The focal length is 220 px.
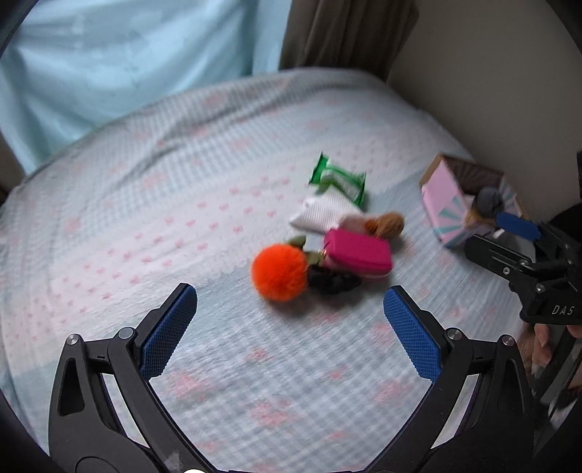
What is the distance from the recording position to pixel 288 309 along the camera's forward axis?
29.2cm

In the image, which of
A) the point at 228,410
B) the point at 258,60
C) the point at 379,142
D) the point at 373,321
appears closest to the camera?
the point at 228,410

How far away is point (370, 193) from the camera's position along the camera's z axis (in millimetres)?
415

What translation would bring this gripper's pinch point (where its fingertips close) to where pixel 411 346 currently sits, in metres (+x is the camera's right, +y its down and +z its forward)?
(0.052, 0.017, -0.055)

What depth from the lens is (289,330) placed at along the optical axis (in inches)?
10.80

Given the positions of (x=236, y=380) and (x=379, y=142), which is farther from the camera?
(x=379, y=142)

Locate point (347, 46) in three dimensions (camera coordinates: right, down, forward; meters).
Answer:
(0.227, -0.722, 0.663)

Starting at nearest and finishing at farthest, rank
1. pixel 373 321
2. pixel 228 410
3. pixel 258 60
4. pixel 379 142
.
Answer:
pixel 228 410 → pixel 373 321 → pixel 379 142 → pixel 258 60

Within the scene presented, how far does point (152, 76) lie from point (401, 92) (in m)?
1.070

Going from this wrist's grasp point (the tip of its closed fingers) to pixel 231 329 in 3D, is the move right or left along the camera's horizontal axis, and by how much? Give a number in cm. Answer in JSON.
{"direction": "left", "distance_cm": 7.9}

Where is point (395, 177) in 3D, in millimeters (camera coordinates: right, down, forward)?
(227, -106, 441)

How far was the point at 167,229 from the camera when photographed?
0.313 metres

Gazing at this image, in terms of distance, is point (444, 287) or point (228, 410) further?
point (444, 287)

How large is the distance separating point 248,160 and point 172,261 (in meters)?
0.222

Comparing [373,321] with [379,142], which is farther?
[379,142]

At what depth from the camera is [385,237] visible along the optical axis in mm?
346

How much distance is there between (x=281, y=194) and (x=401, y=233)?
22.9cm

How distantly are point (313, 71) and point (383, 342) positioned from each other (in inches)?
29.05

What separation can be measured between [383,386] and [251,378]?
6.99 inches

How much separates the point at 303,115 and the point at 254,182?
248 mm

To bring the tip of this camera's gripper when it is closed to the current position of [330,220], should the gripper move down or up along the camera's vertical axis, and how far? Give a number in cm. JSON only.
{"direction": "up", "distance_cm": 4.4}

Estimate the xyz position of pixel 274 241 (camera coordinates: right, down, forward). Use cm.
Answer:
(-2.5, 2.4, 33.9)

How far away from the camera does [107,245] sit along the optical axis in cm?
26.8

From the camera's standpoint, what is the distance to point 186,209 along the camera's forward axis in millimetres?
334

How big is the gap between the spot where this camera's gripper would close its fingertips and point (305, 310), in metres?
0.181

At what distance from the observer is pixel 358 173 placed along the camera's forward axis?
420 mm

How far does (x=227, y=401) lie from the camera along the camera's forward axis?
20.3cm
